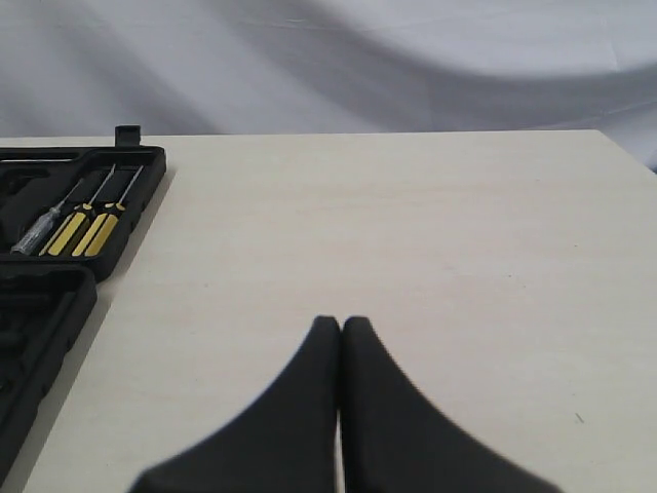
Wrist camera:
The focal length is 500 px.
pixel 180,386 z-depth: 32.2 cm.
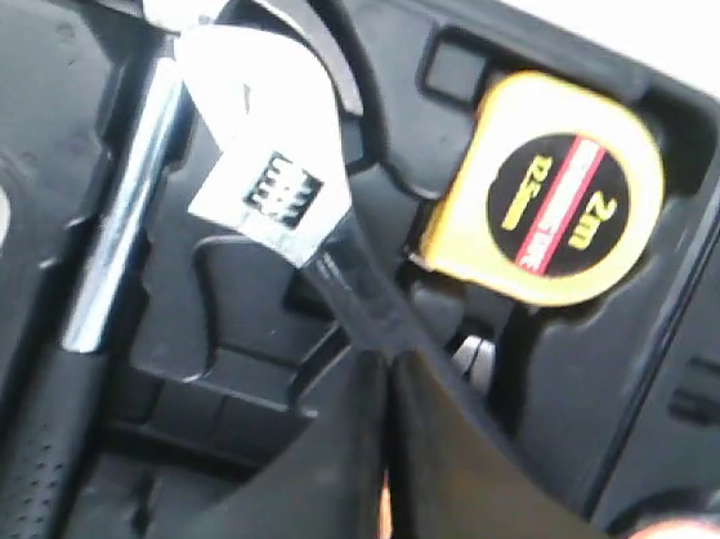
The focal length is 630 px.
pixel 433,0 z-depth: 16.4 cm.
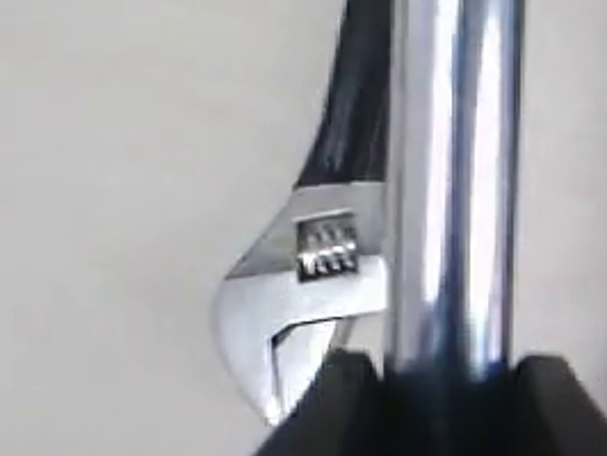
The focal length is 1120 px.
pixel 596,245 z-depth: 26.3 cm.
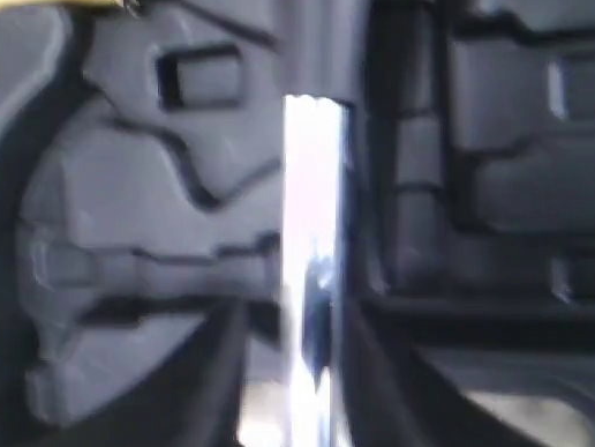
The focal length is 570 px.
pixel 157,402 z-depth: 7.4 cm.
